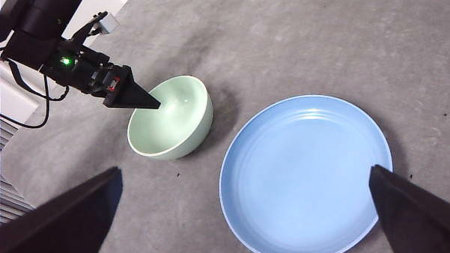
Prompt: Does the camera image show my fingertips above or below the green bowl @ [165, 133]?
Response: below

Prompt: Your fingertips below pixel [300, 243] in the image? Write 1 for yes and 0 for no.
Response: 0

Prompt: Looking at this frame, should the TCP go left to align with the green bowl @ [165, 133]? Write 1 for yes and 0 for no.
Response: 1

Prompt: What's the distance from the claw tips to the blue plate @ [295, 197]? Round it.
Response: about 11 inches

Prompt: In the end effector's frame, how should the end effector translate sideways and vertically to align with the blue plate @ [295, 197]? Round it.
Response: 2 inches right, 7 inches down

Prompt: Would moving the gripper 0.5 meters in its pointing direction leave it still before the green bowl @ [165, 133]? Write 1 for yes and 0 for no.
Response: 0

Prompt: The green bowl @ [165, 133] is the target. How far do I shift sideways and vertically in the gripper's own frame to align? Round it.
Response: 5 inches left, 7 inches down

